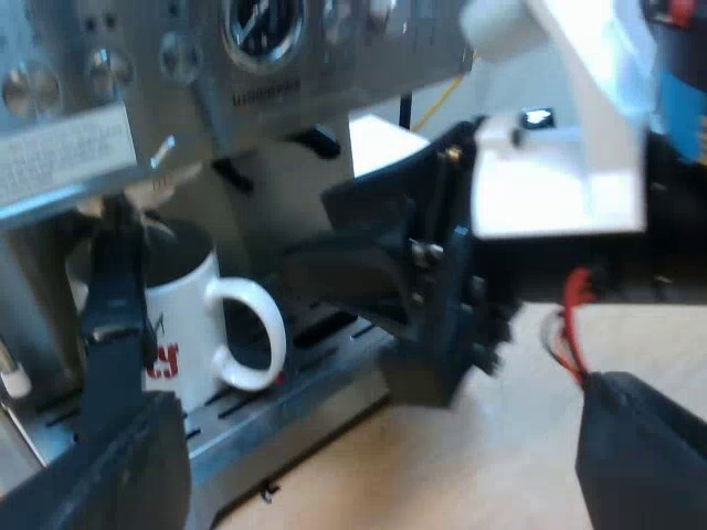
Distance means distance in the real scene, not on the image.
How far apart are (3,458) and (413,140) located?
634mm

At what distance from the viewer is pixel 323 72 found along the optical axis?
1.078 feet

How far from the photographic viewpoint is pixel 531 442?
0.472 metres

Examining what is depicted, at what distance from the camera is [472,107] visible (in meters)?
1.601

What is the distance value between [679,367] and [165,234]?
40.8cm

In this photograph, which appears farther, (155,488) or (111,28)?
(111,28)

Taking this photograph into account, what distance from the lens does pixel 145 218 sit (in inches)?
14.25

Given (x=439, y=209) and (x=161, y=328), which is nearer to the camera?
(x=439, y=209)

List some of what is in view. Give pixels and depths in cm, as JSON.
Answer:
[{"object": "white mug", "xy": [182, 320], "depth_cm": 37.0}, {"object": "espresso machine", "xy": [254, 77], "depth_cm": 30.4}]

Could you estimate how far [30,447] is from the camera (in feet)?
1.264

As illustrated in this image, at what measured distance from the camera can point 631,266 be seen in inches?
8.19

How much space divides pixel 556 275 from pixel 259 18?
0.172 m

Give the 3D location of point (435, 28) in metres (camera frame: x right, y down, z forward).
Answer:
(0.040, -0.138, 0.366)

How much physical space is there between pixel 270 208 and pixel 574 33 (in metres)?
0.328

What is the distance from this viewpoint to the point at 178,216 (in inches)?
17.04

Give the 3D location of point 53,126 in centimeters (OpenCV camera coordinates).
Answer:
(-11.4, -5.8, 25.0)

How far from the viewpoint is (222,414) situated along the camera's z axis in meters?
0.409

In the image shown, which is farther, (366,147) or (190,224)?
(366,147)
